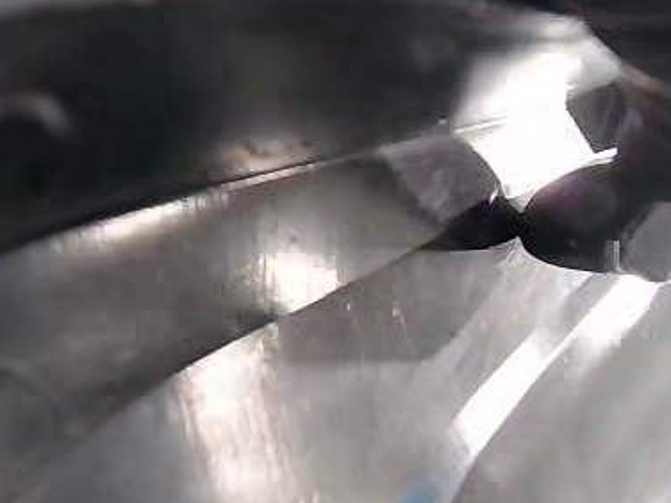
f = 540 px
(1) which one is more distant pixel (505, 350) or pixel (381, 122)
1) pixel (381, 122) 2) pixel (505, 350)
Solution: 2
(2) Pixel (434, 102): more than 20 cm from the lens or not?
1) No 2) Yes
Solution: 1
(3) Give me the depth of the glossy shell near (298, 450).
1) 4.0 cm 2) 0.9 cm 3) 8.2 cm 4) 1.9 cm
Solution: 3
